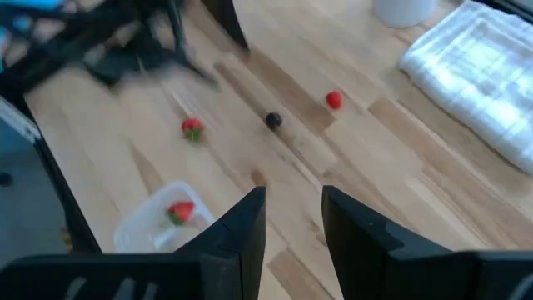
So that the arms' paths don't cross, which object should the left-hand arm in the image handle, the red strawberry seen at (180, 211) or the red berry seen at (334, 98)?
The red strawberry.

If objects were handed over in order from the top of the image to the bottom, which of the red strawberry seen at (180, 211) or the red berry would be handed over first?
The red berry.

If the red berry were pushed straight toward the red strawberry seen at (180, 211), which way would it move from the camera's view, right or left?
Left.

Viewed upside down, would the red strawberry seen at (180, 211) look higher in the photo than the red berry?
Yes.

